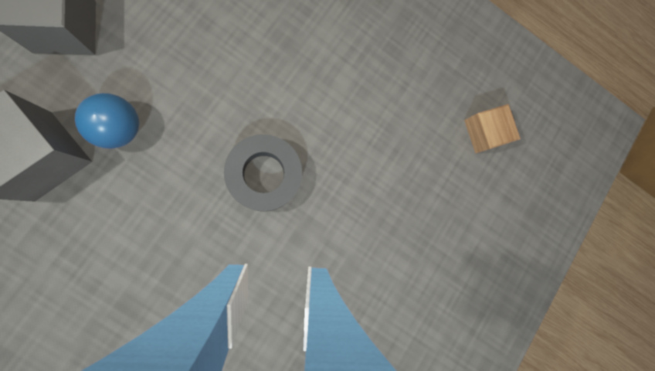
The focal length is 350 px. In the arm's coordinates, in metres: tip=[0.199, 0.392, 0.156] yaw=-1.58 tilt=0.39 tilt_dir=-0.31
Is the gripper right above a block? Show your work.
Block: pixel (34, 150)
Spot straight below the gripper: (274, 239)
Offset right in the picture ≈ -0.153 m
Offset up in the picture ≈ 0.054 m
Picture right, in the arm's axes = (cos(yaw), sin(yaw)) = (cos(-1.58), sin(-1.58)) = (-0.009, -1.000)
Picture up, in the arm's axes = (-sin(yaw), cos(yaw)) = (1.000, -0.009)
Move = offset right × picture right + offset up × picture up = -0.153 × (-0.009, -1.000) + 0.054 × (1.000, -0.009) = (0.055, 0.153) m
Goal = tip + move = (0.199, 0.392) + (0.055, 0.153) = (0.254, 0.545) m
Distance to move = √(0.055² + 0.153²) = 0.163 m
Lined up (within 0.02 m)? 0.163 ≥ 0.02, so no
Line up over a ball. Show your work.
Ball: pixel (106, 120)
Spot straight below the gripper: (274, 239)
Offset right in the picture ≈ -0.119 m
Offset up in the picture ≈ 0.079 m
Picture right, in the arm's axes = (cos(yaw), sin(yaw)) = (cos(-1.58), sin(-1.58)) = (-0.009, -1.000)
Picture up, in the arm's axes = (-sin(yaw), cos(yaw)) = (1.000, -0.009)
Move = offset right × picture right + offset up × picture up = -0.119 × (-0.009, -1.000) + 0.079 × (1.000, -0.009) = (0.080, 0.118) m
Goal = tip + move = (0.199, 0.392) + (0.080, 0.118) = (0.279, 0.510) m
Distance to move = √(0.080² + 0.118²) = 0.143 m
Lined up already (within 0.02 m)? 0.143 ≥ 0.02, so no
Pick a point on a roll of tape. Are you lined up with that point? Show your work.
Roll of tape: pixel (252, 152)
Spot straight below the gripper: (274, 239)
Offset right in the picture ≈ -0.022 m
Offset up in the picture ≈ 0.068 m
Picture right, in the arm's axes = (cos(yaw), sin(yaw)) = (cos(-1.58), sin(-1.58)) = (-0.009, -1.000)
Picture up, in the arm's axes = (-sin(yaw), cos(yaw)) = (1.000, -0.009)
Move = offset right × picture right + offset up × picture up = -0.022 × (-0.009, -1.000) + 0.068 × (1.000, -0.009) = (0.068, 0.021) m
Goal = tip + move = (0.199, 0.392) + (0.068, 0.021) = (0.267, 0.413) m
Distance to move = √(0.068² + 0.021²) = 0.071 m
Lined up (within 0.02 m)? 0.071 ≥ 0.02, so no
